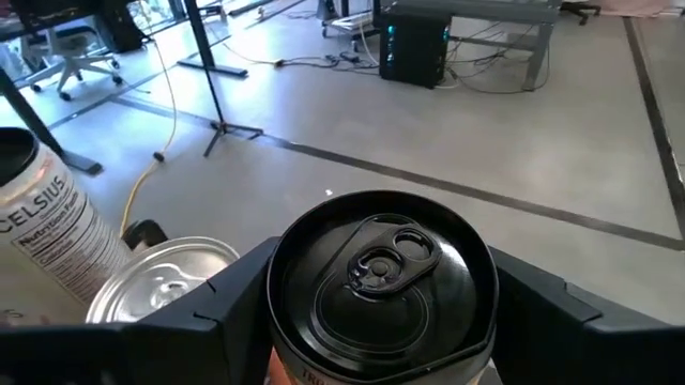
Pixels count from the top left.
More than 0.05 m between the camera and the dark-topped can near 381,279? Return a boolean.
true

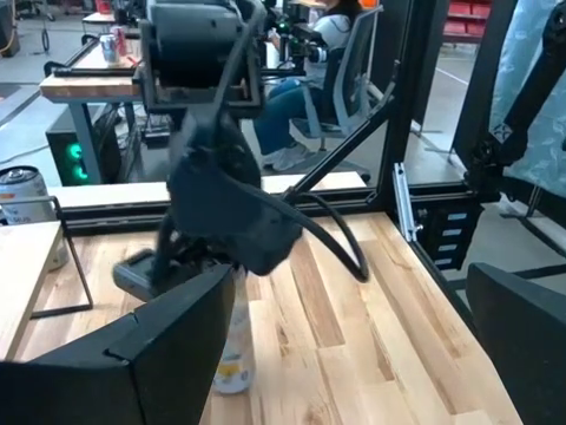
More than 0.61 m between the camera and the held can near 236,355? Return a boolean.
false

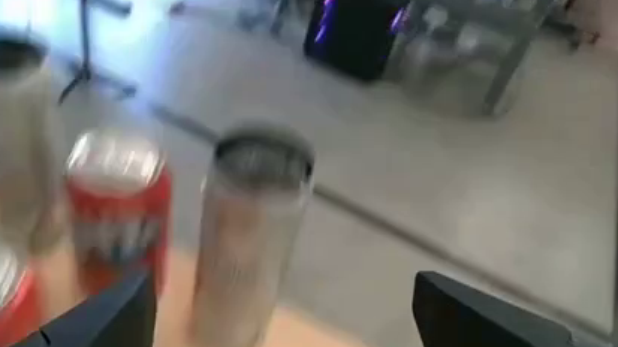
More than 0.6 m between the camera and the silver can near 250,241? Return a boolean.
false

